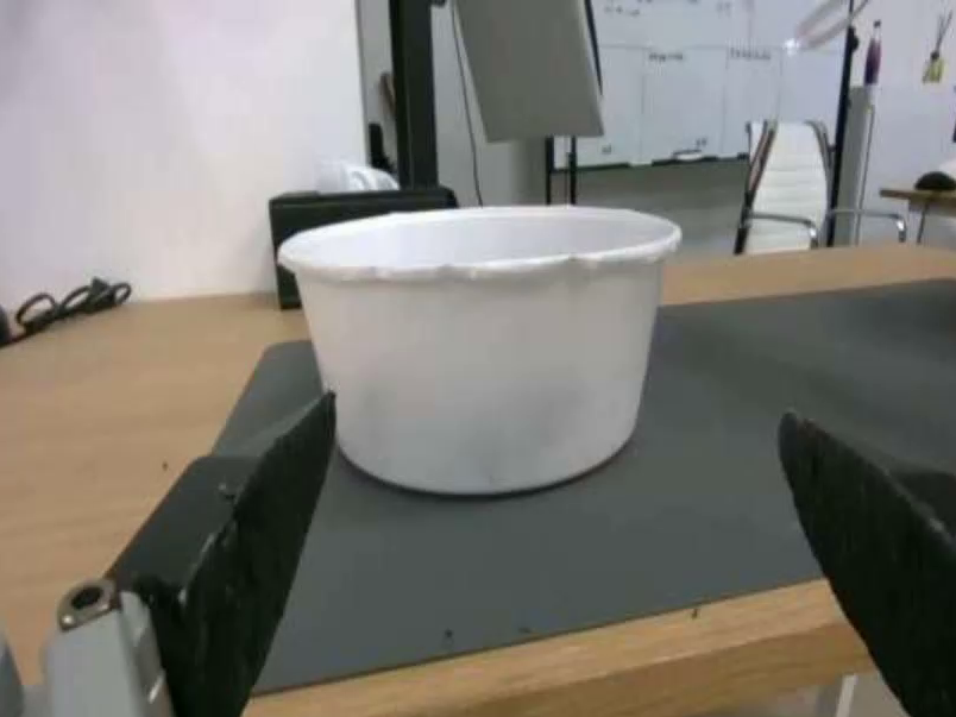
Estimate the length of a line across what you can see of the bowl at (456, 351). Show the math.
Physical size: about 17.8 cm
Edges: (315, 356), (651, 345)
Size in pixels = sqrt((651 - 315)^2 + (356 - 345)^2) = 336 px
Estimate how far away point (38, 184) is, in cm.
69.1
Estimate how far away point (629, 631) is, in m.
0.217
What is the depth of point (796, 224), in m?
2.309
